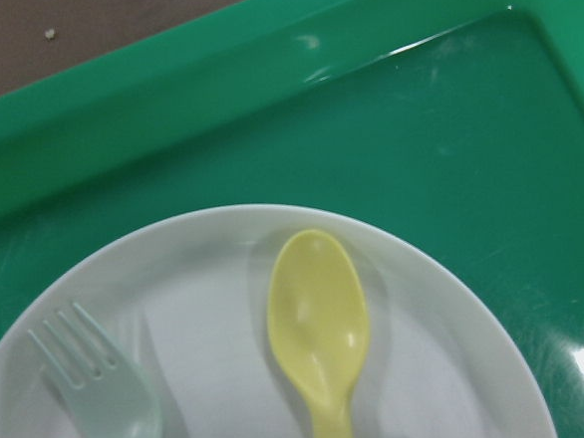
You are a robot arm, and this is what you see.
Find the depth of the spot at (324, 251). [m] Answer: ~0.156 m.
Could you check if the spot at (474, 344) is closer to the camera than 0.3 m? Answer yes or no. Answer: Yes.
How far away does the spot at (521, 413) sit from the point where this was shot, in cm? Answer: ~15.4 cm.
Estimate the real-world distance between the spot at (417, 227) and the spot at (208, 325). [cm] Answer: ~8.4 cm.
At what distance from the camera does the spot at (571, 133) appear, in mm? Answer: ~179 mm.
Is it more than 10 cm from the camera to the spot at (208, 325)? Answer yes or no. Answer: Yes.
